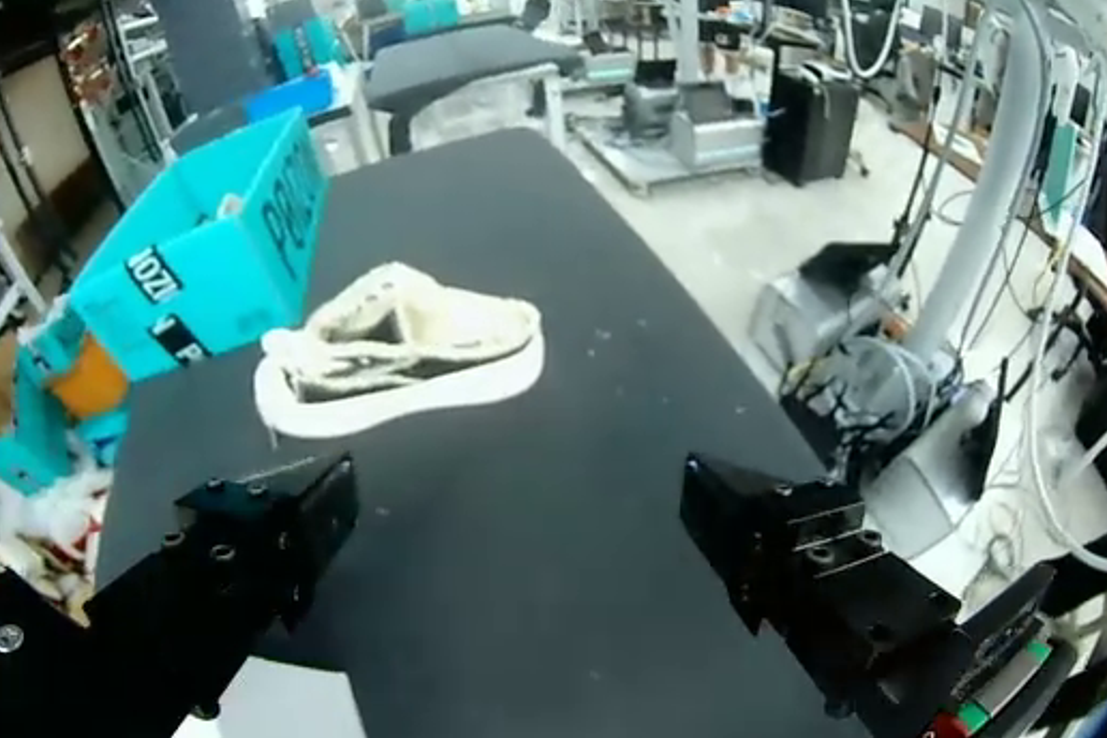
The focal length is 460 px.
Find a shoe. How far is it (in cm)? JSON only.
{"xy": [335, 389], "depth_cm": 33.6}
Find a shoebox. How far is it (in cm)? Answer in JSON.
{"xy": [200, 269], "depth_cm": 38.8}
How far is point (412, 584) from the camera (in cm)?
26.4
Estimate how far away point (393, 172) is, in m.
0.74
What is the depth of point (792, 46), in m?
1.61
